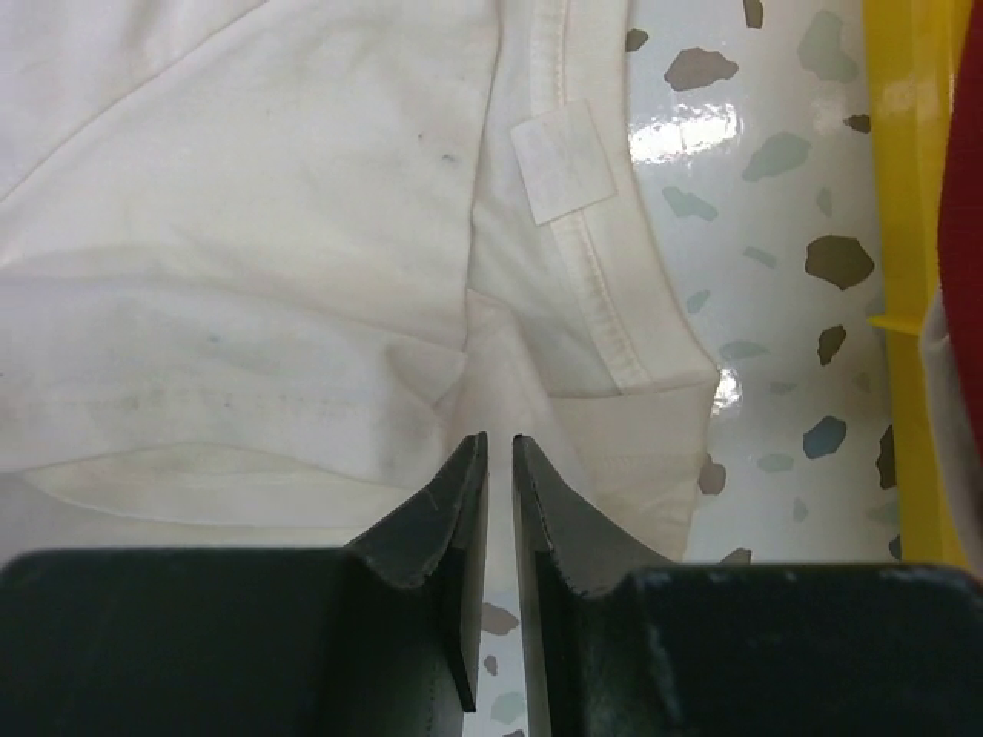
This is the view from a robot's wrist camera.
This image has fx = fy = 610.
In this photo, with respect to the small label, does the cloth at (281, 277) appear left or right?
Answer:
left
Does moving the gripper forward 200 millimetres result in the fingertips passing the cloth at (281, 277)? Yes or no?
Answer:
yes
do the fingertips undershoot the small label when the gripper goes 110 millimetres forward? Yes or no?
Answer:
no
